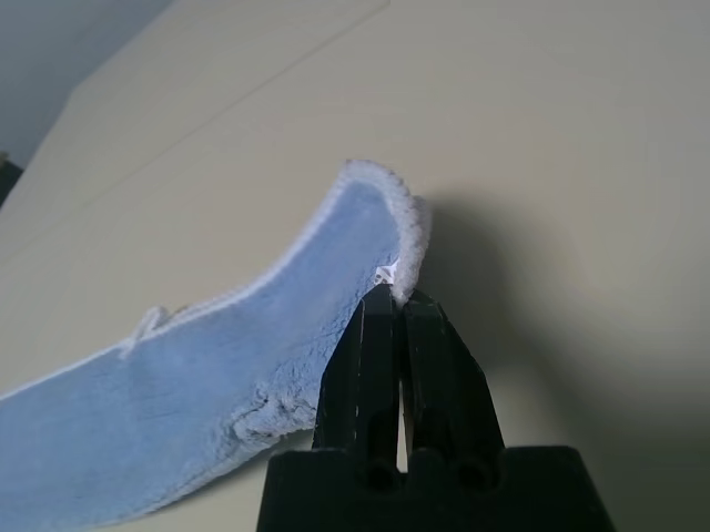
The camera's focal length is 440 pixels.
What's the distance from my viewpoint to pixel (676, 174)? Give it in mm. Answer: 166 mm
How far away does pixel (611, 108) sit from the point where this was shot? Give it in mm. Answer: 198 mm
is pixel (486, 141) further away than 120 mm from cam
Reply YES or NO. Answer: YES
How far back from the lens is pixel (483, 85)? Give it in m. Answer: 0.256 m
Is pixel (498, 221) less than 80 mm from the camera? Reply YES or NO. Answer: NO
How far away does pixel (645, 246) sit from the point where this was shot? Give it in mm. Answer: 159 mm
